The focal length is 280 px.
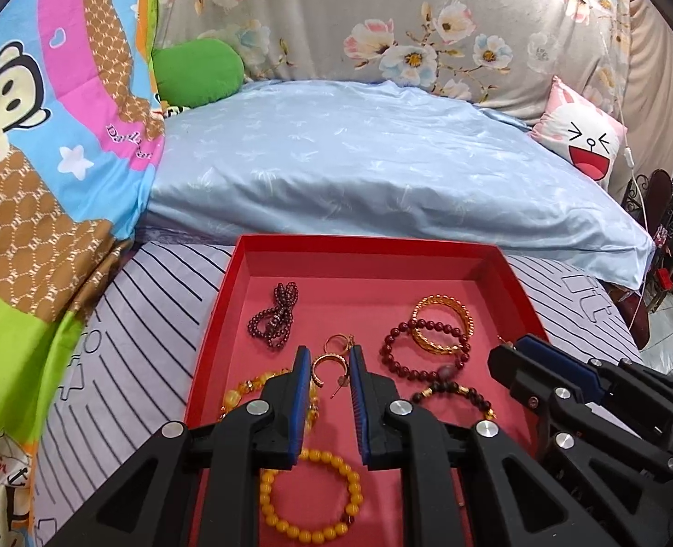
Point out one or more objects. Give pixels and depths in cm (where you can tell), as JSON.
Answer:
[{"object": "striped sheet", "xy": [153, 303], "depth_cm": 22.7}, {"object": "small gold ring", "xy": [338, 343]}, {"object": "red tray", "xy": [218, 322], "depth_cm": 17.6}, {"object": "gold hoop earring", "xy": [328, 370]}, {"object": "blue quilt", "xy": [374, 156], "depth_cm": 40.2}]

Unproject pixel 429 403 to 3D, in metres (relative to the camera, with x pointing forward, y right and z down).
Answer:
(0.179, 0.067, 0.092)

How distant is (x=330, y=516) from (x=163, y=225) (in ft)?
1.332

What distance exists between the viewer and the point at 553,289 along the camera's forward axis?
272 mm

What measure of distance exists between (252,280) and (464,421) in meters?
0.214

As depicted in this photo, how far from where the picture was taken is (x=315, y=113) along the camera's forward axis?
57.1cm

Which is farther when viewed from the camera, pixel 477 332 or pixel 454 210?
pixel 454 210

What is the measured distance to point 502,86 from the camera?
2.625 ft

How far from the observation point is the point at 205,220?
1.153 ft

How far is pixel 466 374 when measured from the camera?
19.7 centimetres

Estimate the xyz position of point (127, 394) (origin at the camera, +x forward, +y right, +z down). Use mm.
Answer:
(161, -162, 93)

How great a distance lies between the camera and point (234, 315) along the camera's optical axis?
21.1 cm

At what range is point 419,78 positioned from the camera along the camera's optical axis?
86.4cm

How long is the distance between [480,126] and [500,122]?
0.879ft

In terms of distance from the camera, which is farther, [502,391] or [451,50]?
[451,50]

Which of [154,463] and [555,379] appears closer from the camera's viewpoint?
[154,463]

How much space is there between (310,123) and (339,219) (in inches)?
10.93

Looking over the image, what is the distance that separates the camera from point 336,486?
0.137 meters
